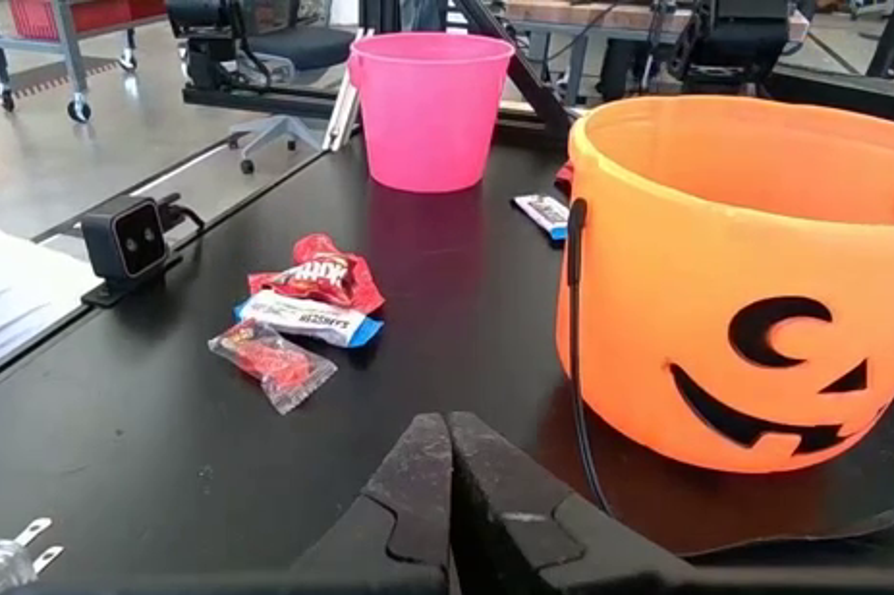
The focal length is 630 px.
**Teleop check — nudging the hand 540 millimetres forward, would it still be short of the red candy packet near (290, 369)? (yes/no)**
No

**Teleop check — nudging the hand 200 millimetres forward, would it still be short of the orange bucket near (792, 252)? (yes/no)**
No

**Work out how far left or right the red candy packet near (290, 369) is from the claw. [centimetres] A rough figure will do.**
Left 6 centimetres

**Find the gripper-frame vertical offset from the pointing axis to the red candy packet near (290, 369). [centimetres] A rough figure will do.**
Down 8 centimetres

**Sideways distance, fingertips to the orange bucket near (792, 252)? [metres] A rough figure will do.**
Right 0.13 metres

